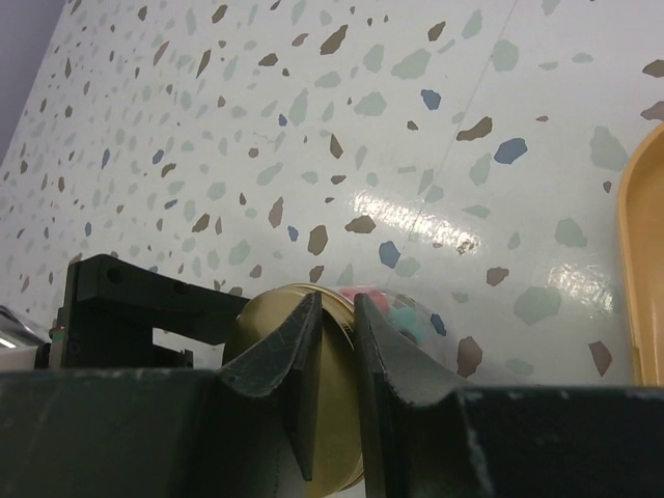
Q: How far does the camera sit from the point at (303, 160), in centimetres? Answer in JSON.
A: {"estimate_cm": 27.1}
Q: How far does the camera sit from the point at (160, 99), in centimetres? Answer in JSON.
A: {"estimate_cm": 37.4}
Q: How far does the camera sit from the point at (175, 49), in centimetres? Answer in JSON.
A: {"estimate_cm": 37.6}
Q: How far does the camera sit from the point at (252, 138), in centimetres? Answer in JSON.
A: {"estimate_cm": 30.1}
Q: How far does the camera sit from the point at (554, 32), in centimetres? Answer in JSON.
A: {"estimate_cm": 20.2}
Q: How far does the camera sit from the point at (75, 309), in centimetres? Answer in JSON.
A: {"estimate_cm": 17.3}
